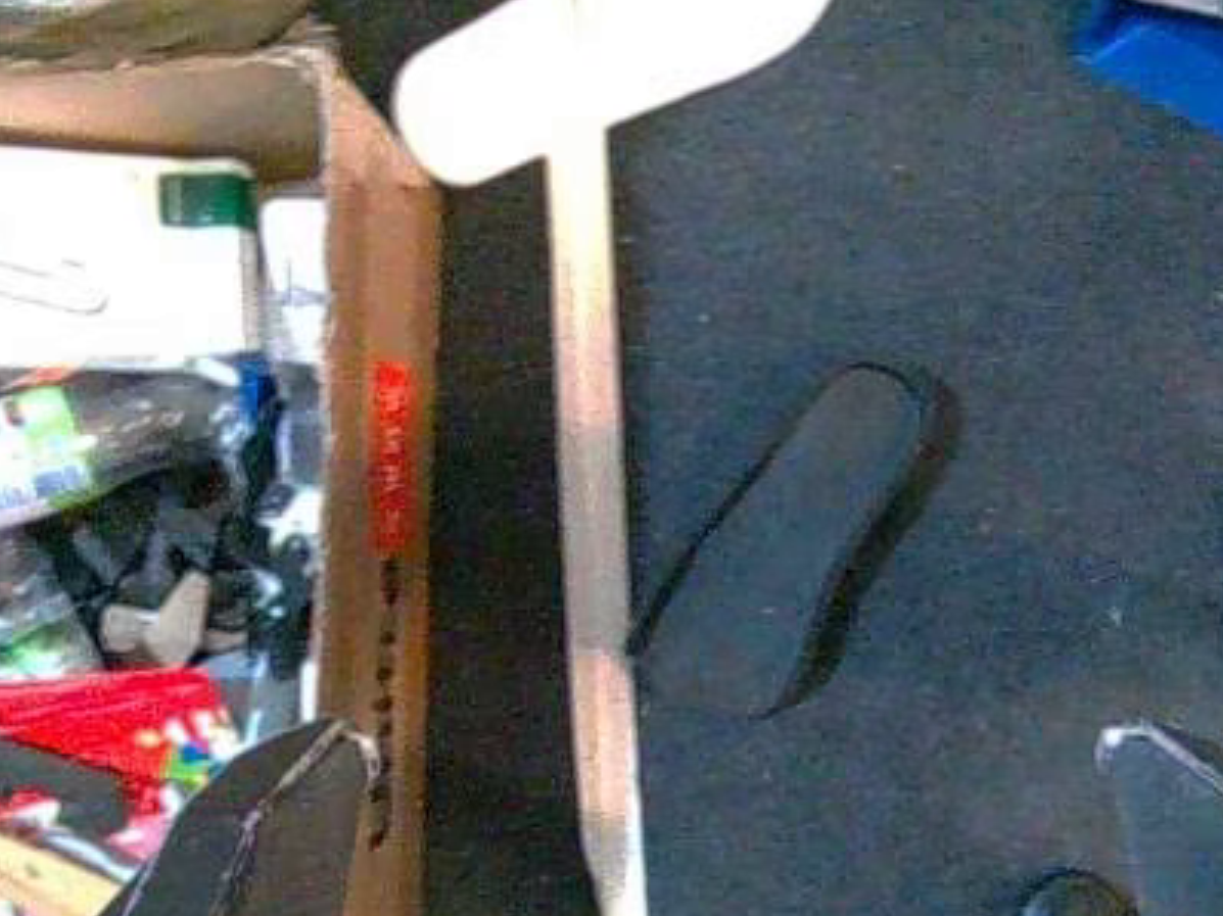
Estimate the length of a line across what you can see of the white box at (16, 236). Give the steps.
Actual span ≈ 11.3 cm
Opposite edges: (10, 367), (21, 147)
Span in the image = √((21 - 10)² + (367 - 147)²) = 220 px
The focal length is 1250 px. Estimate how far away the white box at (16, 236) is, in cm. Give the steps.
Depth = focal length · actual span / span in the image = 1250 · 11.3 / 220 = 64.2 cm
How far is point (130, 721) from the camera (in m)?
0.626
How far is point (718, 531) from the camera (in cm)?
70.1
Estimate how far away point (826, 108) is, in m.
0.706
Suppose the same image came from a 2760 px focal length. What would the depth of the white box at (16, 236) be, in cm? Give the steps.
Depth = focal length · actual span / span in the image = 2760 · 11.3 / 220 = 141.8 cm
